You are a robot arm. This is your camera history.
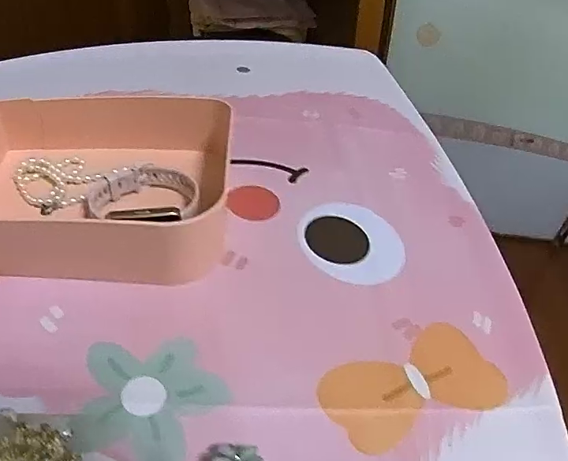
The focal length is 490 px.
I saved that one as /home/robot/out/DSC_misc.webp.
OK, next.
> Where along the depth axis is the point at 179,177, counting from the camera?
As far as I can tell, the point at 179,177 is 30.9 centimeters from the camera.
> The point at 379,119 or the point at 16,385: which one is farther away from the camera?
In this photo, of the point at 379,119 and the point at 16,385, the more distant one is the point at 379,119.
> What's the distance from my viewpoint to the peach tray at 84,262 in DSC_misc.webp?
The camera depth at the peach tray at 84,262 in DSC_misc.webp is 24.1 centimeters.
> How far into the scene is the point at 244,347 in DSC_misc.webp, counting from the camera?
The depth of the point at 244,347 in DSC_misc.webp is 23.6 centimeters.
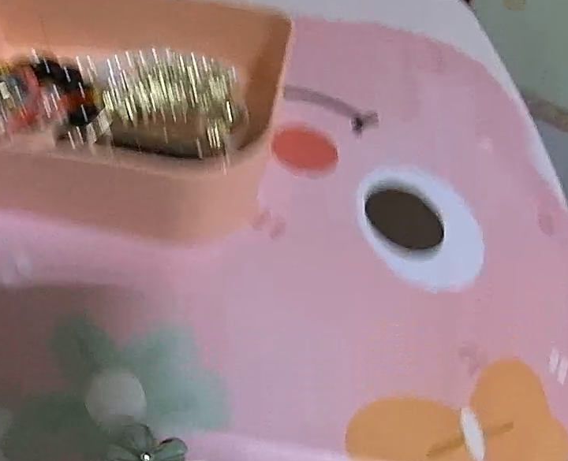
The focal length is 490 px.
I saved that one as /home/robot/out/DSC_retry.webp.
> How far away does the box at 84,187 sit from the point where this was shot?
Relative to the camera, the box at 84,187 sits at a depth of 16.8 centimeters.
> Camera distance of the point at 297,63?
The point at 297,63 is at a depth of 28.4 centimeters.
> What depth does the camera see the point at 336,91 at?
Along the camera's viewing axis, the point at 336,91 is 27.4 centimeters out.
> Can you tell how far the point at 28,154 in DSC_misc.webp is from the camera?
From where the picture was taken, the point at 28,154 in DSC_misc.webp is about 32.9 centimeters away.
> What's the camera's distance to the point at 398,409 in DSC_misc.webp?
The depth of the point at 398,409 in DSC_misc.webp is 22.3 centimeters.
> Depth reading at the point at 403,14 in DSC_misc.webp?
The point at 403,14 in DSC_misc.webp is at a depth of 87.9 centimeters.
